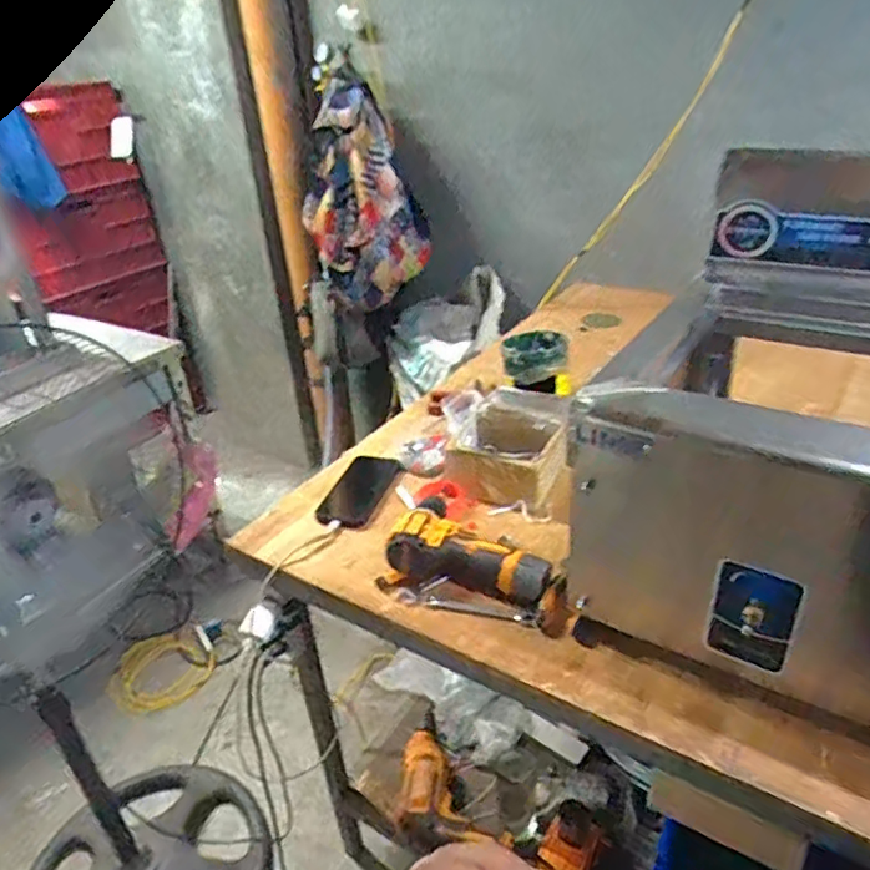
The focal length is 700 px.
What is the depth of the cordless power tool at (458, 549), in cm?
90.6
